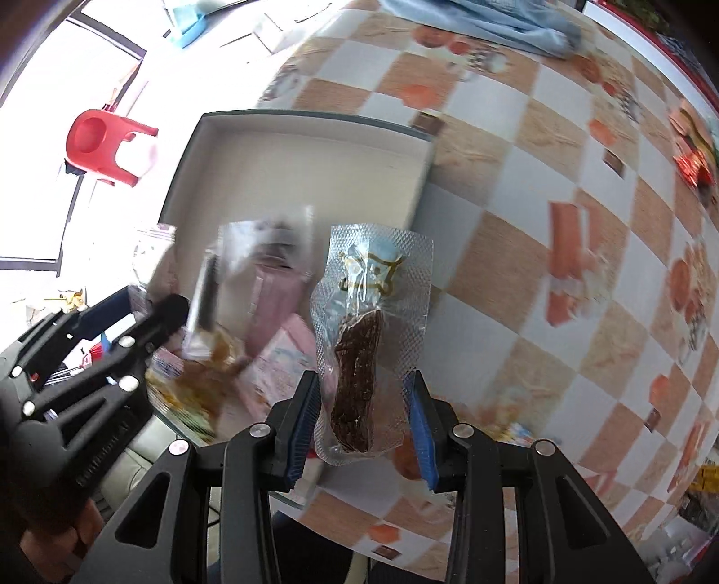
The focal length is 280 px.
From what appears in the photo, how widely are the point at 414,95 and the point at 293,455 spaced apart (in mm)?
272

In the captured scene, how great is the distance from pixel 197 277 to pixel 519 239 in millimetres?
276

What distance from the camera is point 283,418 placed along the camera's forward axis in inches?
3.15

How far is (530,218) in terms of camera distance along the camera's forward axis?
181 millimetres

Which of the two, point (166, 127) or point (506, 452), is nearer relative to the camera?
point (506, 452)

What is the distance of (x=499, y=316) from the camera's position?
0.189 m

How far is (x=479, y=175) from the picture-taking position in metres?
0.187

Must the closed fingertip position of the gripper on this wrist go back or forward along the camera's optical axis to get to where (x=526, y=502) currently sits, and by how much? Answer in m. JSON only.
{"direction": "back", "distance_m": 0.081}

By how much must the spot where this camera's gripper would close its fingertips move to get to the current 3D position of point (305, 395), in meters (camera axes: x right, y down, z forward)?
(-0.020, -0.005, -0.037)

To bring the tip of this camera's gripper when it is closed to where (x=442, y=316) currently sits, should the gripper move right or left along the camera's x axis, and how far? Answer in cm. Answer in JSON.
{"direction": "right", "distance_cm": 6.0}

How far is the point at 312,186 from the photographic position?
0.203 meters

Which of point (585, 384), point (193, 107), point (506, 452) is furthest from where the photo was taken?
point (193, 107)

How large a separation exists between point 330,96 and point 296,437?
0.890 ft

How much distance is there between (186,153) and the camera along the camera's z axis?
192 millimetres

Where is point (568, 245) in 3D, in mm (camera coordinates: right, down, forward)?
(172, -50, 175)

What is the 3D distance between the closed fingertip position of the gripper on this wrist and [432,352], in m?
0.087

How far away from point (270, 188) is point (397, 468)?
0.259 meters

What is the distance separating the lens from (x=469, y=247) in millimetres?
191

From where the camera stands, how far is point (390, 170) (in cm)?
19.3

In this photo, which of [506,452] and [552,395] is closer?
[506,452]

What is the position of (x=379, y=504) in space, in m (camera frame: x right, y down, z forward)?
(0.018, 0.181, 0.206)

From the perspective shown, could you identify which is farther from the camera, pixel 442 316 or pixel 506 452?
pixel 442 316

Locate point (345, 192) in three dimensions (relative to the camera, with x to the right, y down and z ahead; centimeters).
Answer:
(-1.1, -8.6, 19.9)

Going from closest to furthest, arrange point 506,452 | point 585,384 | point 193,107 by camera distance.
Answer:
1. point 506,452
2. point 585,384
3. point 193,107

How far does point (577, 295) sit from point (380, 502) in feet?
0.812

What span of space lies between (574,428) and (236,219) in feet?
1.169

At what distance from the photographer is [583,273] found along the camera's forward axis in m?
0.173
